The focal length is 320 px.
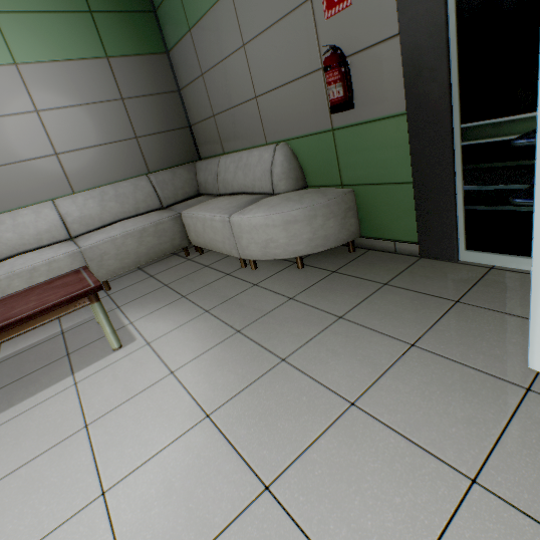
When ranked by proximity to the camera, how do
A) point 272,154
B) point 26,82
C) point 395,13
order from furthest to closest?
point 26,82 > point 272,154 > point 395,13

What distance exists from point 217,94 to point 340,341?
347 cm

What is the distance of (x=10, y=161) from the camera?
3634 mm

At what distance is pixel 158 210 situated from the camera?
14.9ft

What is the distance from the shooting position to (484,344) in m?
1.61

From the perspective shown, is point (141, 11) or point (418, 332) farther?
point (141, 11)

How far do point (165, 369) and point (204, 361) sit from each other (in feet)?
0.85

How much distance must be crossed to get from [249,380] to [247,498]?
2.00 ft

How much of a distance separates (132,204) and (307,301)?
301 cm

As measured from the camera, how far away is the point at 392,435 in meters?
1.31

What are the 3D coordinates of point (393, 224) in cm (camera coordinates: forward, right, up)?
(273, 106, 40)

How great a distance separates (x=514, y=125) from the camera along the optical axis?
182 centimetres

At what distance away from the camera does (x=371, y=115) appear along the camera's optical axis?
8.04 ft

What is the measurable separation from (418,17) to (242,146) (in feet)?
7.90

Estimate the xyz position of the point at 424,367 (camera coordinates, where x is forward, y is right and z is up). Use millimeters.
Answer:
(1573, 743, -467)

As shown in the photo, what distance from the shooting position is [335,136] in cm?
280

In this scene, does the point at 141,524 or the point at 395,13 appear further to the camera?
the point at 395,13

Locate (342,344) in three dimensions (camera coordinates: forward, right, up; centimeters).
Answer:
(187, 42, -43)

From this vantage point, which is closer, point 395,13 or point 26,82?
point 395,13

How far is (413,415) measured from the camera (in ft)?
4.48

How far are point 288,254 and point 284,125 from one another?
4.56ft

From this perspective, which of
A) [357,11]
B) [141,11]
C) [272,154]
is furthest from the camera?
[141,11]

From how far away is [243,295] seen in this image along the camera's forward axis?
2769 mm
